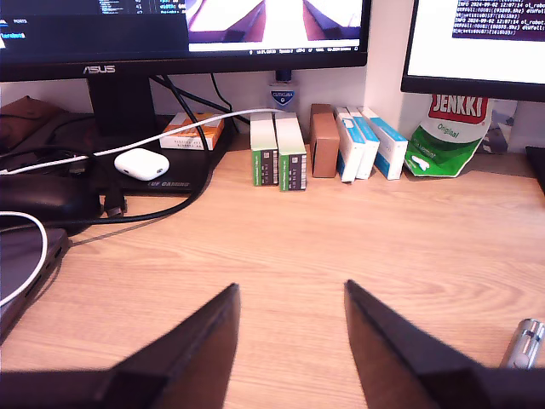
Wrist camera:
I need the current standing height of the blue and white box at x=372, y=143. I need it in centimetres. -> I'd say 5.1 centimetres.
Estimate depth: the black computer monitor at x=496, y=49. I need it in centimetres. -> Estimated at 40.5 centimetres.
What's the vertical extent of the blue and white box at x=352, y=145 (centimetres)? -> It's 5.2 centimetres tall.
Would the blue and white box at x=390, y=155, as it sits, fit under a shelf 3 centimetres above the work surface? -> no
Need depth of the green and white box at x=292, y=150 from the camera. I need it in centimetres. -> 44.8 centimetres or so.
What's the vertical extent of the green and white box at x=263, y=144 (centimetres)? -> I'd say 5.1 centimetres.
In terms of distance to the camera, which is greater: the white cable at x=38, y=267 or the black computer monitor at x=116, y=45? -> Looks like the black computer monitor.
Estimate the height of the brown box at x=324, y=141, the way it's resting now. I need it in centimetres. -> Its top is 5.4 centimetres up.
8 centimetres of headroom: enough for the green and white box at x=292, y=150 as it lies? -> yes
